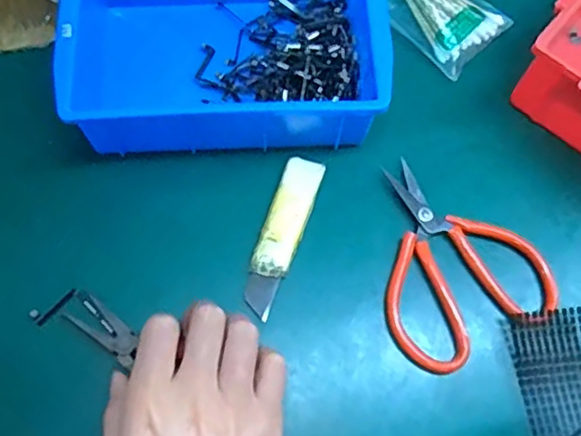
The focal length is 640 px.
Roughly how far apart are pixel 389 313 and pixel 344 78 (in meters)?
0.154

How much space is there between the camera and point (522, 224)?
41.6 cm

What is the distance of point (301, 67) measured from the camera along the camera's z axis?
419 millimetres

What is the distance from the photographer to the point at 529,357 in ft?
1.266

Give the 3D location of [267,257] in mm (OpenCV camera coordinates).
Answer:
(-14, 24, 393)

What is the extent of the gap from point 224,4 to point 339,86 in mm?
115

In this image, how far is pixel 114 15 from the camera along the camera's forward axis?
1.362 feet

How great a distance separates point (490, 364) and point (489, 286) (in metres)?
0.046

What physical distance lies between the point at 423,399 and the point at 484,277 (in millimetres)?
82

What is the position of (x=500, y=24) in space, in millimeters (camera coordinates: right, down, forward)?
(152, -140, 460)

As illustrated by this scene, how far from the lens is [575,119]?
0.410 metres

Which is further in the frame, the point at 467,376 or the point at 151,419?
the point at 467,376

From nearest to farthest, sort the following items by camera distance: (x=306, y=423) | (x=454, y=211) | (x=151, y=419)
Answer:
(x=151, y=419), (x=306, y=423), (x=454, y=211)

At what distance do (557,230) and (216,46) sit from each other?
0.853 feet

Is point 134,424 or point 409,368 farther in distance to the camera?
point 409,368

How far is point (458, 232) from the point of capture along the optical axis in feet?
1.322

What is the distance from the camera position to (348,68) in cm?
42.1

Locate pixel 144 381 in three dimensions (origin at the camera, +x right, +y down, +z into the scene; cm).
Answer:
(-7.3, 8.2, 32.3)

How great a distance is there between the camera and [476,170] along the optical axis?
42.8cm

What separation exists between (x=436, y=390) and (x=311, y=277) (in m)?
0.098

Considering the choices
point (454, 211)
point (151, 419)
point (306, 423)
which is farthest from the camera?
point (454, 211)

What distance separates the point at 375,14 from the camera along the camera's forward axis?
391 millimetres
